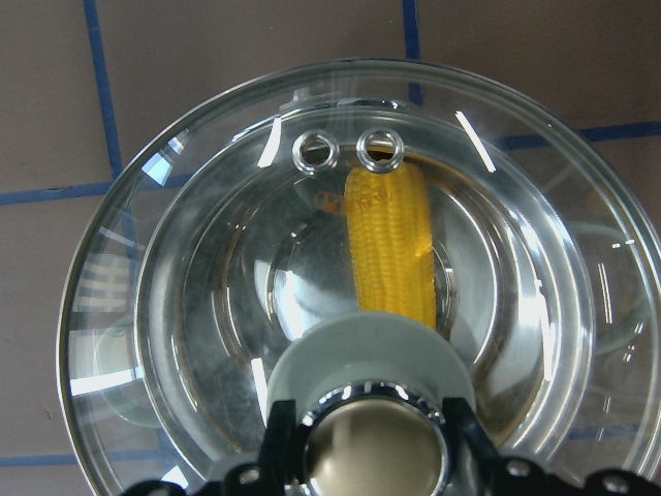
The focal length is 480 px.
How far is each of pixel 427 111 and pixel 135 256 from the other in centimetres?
14.1

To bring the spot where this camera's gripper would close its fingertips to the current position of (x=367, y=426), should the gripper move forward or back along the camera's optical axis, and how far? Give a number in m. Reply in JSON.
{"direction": "back", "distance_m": 0.027}

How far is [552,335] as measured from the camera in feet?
0.808

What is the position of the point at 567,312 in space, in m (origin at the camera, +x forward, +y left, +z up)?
(0.234, -0.113, -0.033)

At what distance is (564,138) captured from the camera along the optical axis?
181mm

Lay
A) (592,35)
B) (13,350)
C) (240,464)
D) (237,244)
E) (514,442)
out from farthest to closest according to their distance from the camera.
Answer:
(13,350) > (592,35) > (237,244) > (514,442) > (240,464)

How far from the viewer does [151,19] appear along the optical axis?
35.9cm

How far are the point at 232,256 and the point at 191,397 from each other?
0.269ft

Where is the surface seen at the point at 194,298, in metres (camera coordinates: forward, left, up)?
(0.273, 0.081, -0.030)

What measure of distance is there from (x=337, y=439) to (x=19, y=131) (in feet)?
1.265

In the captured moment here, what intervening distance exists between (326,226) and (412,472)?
19.6 centimetres

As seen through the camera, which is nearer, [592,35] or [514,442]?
[514,442]

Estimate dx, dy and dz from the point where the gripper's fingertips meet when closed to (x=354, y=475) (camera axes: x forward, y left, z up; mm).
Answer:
(-29, 6, -3)

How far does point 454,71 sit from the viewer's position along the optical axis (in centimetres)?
18.5

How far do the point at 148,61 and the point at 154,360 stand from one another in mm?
237

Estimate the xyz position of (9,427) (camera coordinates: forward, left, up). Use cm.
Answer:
(43.0, 29.7, -16.6)

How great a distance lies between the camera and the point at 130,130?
0.374m

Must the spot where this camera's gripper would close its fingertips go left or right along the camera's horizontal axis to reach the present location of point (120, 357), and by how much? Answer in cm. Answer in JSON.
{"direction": "left", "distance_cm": 11.3}

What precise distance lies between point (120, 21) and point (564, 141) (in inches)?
13.18

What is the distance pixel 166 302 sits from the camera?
0.255 meters

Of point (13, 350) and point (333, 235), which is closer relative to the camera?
point (333, 235)

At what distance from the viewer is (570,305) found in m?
0.232

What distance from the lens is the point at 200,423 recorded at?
25.2 centimetres

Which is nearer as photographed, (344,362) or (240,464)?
(240,464)

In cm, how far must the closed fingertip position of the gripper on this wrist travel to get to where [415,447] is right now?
3.0

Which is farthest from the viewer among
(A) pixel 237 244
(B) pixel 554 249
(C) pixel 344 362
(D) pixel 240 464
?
(A) pixel 237 244

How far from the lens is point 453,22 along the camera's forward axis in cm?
34.1
